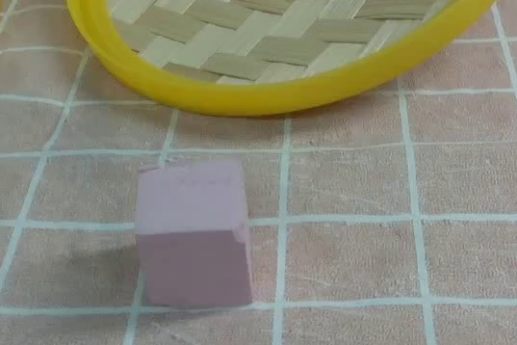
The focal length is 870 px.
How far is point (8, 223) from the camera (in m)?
0.33
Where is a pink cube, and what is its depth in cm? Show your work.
Location: (191, 192)
Edge pixels: (188, 162), (196, 307)
Size in pixels = √((196 − 188)² + (307 − 162)²) = 145 px
Real size ≈ 4.8 cm
Depth = focal length × real size ÷ size in pixels = 870 × 4.8 ÷ 145 = 28.8 cm
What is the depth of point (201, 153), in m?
0.35
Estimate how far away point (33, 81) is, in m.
0.40
